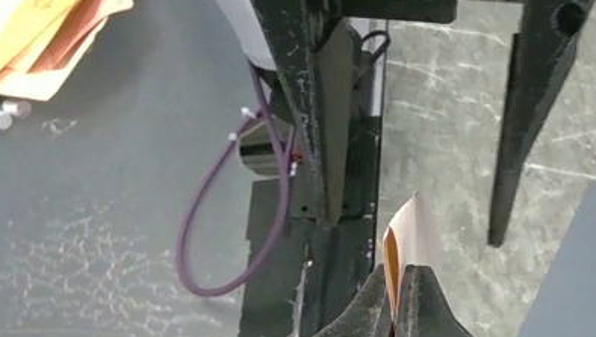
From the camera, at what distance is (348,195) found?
2.097 ft

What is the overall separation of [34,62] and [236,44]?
0.226 m

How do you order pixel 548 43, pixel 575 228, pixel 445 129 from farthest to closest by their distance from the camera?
pixel 445 129 → pixel 575 228 → pixel 548 43

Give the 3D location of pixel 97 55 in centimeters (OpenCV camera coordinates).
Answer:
(-23.5, -13.6, 86.2)

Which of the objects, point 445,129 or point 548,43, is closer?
point 548,43

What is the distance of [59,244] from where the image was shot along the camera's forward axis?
28.56 inches

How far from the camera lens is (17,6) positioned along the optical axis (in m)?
0.833

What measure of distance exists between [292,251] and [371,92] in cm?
19.2

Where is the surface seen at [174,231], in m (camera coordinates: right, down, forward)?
(-0.118, 0.064, 0.684)

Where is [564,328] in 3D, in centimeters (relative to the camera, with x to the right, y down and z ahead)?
(21.9, 13.3, 50.7)

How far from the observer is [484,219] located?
0.583 meters

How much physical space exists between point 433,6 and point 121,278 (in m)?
0.529

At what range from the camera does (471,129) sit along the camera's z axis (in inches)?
25.09

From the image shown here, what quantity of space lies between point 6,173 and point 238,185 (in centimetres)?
28.3

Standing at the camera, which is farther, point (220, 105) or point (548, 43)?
point (220, 105)

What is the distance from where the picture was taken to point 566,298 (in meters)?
0.519

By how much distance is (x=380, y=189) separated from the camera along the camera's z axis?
0.636 m

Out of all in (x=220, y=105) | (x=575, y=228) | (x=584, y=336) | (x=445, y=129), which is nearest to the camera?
(x=584, y=336)

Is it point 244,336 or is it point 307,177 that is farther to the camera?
point 307,177

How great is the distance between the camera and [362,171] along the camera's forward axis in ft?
2.135

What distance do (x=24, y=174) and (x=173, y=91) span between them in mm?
184

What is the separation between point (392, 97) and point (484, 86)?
9.7cm

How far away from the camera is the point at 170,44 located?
831 millimetres
